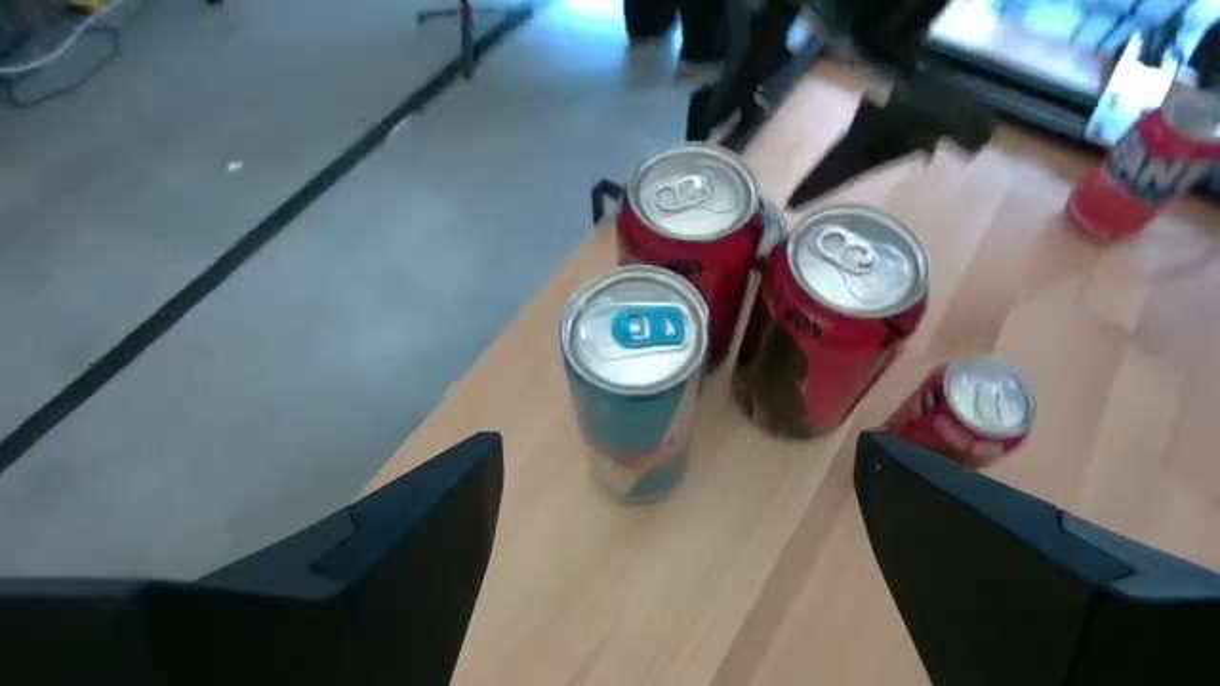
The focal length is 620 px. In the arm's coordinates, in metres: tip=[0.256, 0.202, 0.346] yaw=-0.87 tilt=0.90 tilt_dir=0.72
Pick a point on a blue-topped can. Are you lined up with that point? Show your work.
Blue-topped can: pixel (639, 382)
Spot straight below the gripper: (650, 623)
Gap right in the picture ≈ -0.004 m
Gap up in the picture ≈ 0.056 m
Picture right, in the arm's axes = (cos(yaw), sin(yaw)) = (cos(-0.87), sin(-0.87)) = (0.645, -0.764)
Picture up, in the arm's axes = (-sin(yaw), cos(yaw)) = (0.764, 0.645)
Move = gap right · picture right + gap up · picture up = -0.004 · (0.645, -0.764) + 0.056 · (0.764, 0.645) = (0.040, 0.039) m
Goal = tip + move = (0.256, 0.202) + (0.040, 0.039) = (0.296, 0.241) m
Length of the move = √(0.040² + 0.039²) = 0.056 m
Lined up (within 0.02 m)? 0.056 ≥ 0.02, so no
